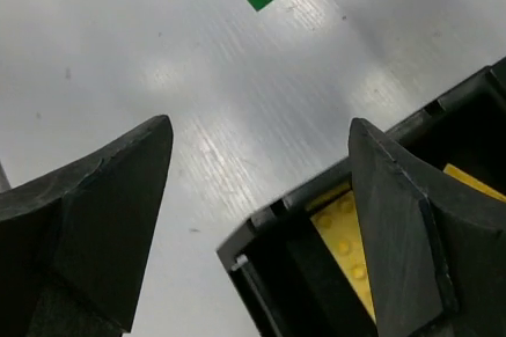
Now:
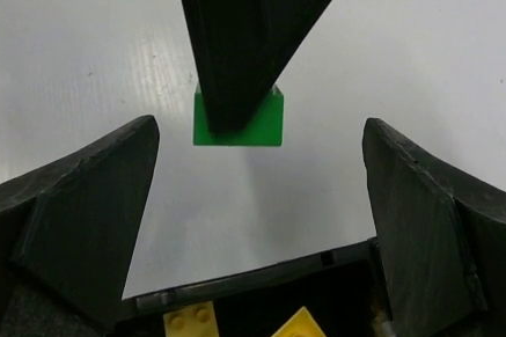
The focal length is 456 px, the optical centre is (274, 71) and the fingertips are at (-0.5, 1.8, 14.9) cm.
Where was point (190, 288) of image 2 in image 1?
[305, 189]
